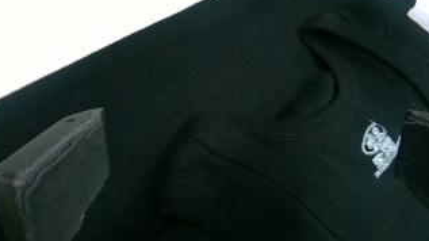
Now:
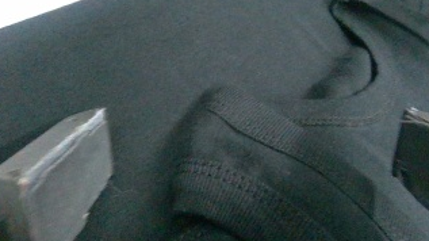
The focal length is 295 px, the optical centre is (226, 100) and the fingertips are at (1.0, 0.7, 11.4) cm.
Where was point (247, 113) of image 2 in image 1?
[219, 135]
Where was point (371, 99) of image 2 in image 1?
[330, 116]
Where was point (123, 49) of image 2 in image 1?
[122, 89]
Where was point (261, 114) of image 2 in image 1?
[231, 136]
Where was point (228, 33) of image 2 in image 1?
[209, 68]
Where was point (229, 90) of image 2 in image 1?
[206, 117]
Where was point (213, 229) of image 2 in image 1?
[189, 226]
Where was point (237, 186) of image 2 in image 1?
[205, 193]
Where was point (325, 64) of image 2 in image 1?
[295, 88]
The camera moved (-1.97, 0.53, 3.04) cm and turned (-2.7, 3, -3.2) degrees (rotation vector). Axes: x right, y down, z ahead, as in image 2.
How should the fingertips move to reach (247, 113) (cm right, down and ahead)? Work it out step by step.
Match in image 1: (219, 135)
Lens distortion: small
Corrected for the turn = (219, 135) rotated by (2.7, -3, 3.2) degrees = (202, 120)
Shift in x = 202 − 247 = -45 px
Pixels from centre = 202 − 226 = -24 px
Depth = (focal length × move right − pixels from centre × move ahead) ÷ shift = (295 × (-1.97) − (-24) × 3.04) ÷ (-45) = (-581.15 − (-72.96)) ÷ (-45) = -508.19 ÷ (-45) = 11.3 cm
Right of the camera = (x − centre x) × depth ÷ focal length = (247 − 226) × 11.3 ÷ 295 = 0.8 cm
Down from the camera = (y − centre y) × depth ÷ focal length = (113 − 100) × 11.3 ÷ 295 = 0.5 cm
Offset = (right, down, depth) − fingertips = (0.8, 0.5, 11.3) − (1.0, 0.7, 11.4) = (-0.2, -0.2, -0.1) cm
If I closed now, would that point be between the fingertips? yes
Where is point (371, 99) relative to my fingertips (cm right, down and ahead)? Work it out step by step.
Match in image 1: (330, 116)
Lens distortion: small
Corrected for the turn = (330, 116) rotated by (2.7, -3, 3.2) degrees = (312, 107)
Shift in x = 312 − 371 = -59 px
Pixels from centre = 312 − 226 = 86 px
Depth = (focal length × move right − pixels from centre × move ahead) ÷ shift = (295 × (-1.97) − 86 × 3.04) ÷ (-59) = (-581.15 − 261.44) ÷ (-59) = -842.59 ÷ (-59) = 14.3 cm
Right of the camera = (x − centre x) × depth ÷ focal length = (371 − 226) × 14.3 ÷ 295 = 7.0 cm
Down from the camera = (y − centre y) × depth ÷ focal length = (99 − 100) × 14.3 ÷ 295 = 0.0 cm
Offset = (right, down, depth) − fingertips = (7.0, 0.0, 14.3) − (1.0, 0.7, 11.4) = (6.0, -0.7, 2.9) cm
If I closed now, would that point be between the fingertips? no
